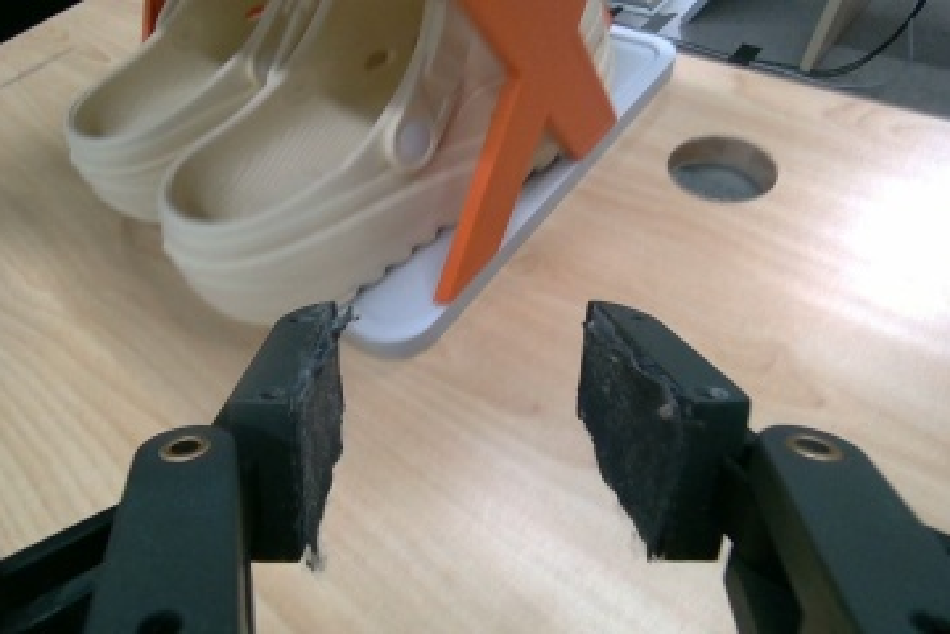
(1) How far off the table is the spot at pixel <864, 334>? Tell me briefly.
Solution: Its height is 0.0 inches.
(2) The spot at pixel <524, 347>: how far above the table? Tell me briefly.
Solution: Its height is 0.0 inches.
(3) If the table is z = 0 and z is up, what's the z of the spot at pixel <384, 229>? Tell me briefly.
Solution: It's 1.6 inches up.
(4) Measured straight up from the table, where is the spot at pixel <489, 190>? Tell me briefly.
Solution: Its height is 2.1 inches.
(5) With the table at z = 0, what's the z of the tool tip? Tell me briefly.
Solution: The drop is 4.3 inches.
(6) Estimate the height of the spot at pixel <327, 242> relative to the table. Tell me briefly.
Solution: Its height is 1.9 inches.
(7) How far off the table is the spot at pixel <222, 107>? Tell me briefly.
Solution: It's 2.4 inches up.
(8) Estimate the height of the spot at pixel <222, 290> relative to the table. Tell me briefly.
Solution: Its height is 1.6 inches.
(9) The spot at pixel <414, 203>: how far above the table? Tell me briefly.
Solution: It's 1.6 inches up.
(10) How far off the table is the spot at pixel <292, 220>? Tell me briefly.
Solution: Its height is 2.5 inches.
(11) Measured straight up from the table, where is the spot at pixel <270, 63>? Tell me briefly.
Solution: Its height is 2.7 inches.
